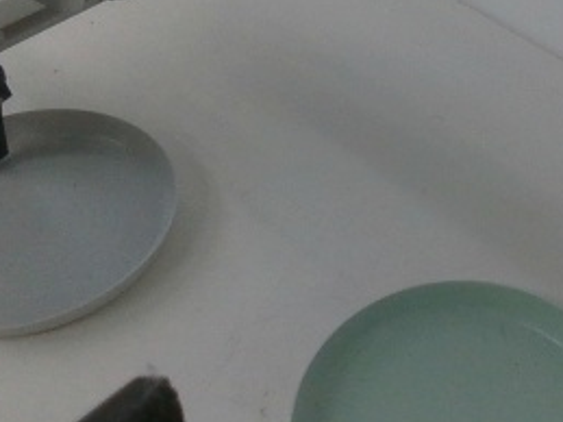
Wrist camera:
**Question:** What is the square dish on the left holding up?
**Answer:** The dish on the left is round.

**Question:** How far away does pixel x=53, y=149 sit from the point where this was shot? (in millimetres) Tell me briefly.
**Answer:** From the viewpoint of this photo, pixel x=53, y=149 is 703 millimeters away.

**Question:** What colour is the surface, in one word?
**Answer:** White

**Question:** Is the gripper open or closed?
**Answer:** The gripper looks open.

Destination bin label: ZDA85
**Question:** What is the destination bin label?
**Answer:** The destination bin label is ZDA85.

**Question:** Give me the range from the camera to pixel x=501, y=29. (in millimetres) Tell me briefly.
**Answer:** In this image, the depth of pixel x=501, y=29 is roughly 767 millimeters.

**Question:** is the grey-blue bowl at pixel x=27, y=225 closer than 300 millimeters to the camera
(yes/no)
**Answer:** no

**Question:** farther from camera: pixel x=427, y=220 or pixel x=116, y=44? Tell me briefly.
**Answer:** Checking pixel x=427, y=220 against pixel x=116, y=44, the farther from the camera turns out to be pixel x=116, y=44.

